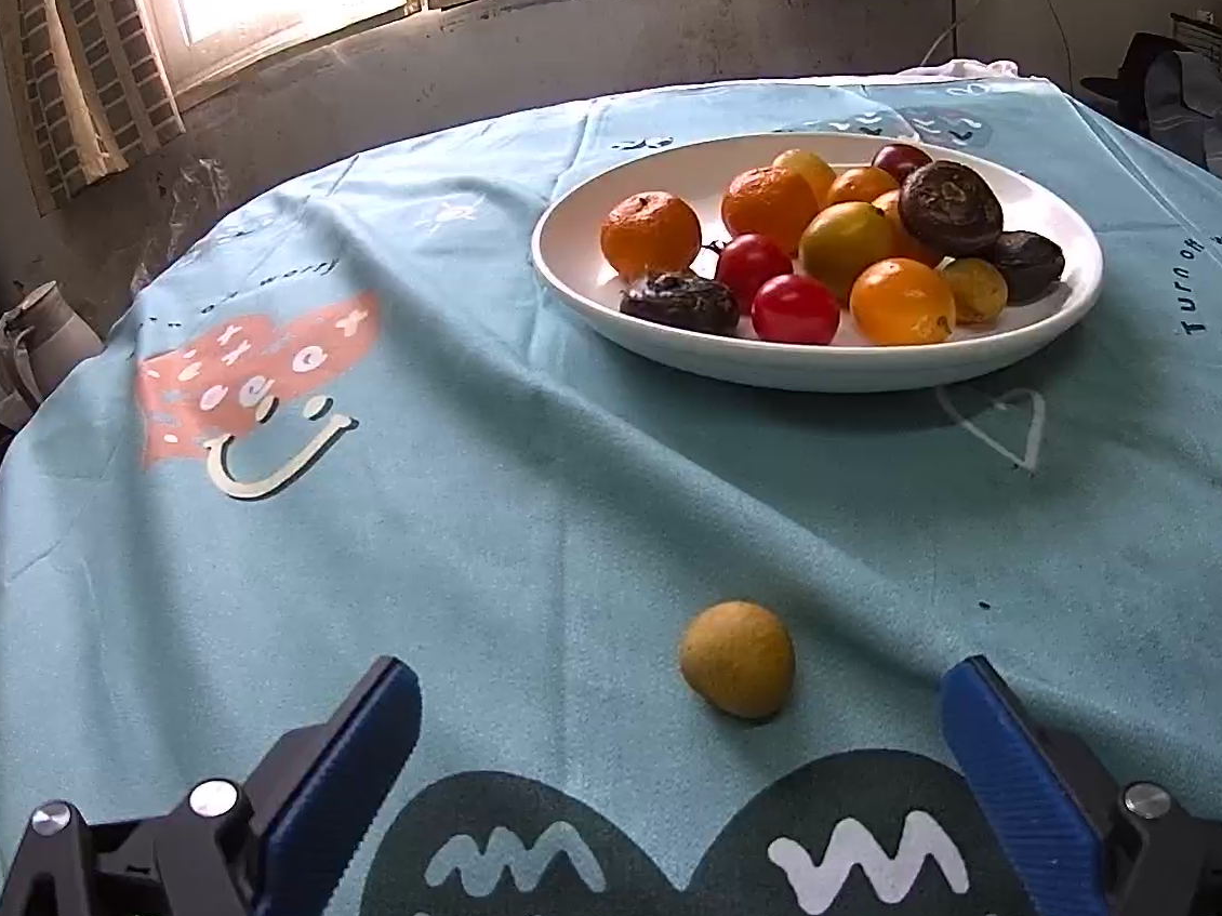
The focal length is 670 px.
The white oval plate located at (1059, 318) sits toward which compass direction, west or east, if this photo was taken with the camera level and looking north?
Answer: East
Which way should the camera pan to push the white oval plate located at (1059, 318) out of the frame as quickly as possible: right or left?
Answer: Left
